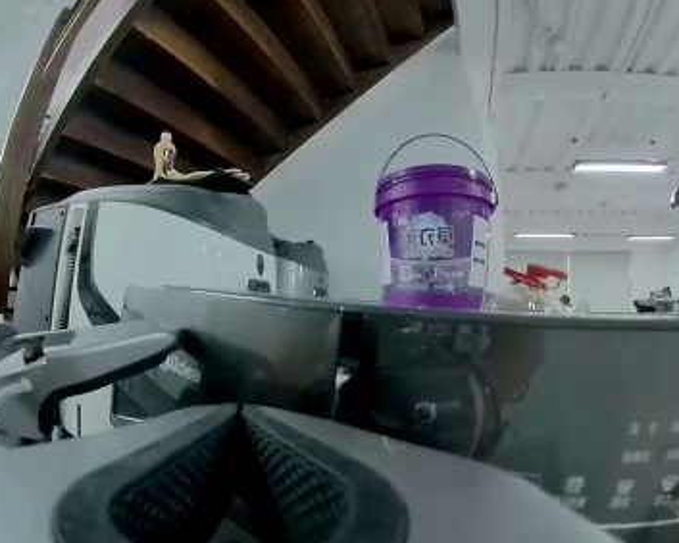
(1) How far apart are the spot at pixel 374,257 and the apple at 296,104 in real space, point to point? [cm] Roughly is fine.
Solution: Can't see any apple.
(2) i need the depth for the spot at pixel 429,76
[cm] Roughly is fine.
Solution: 163
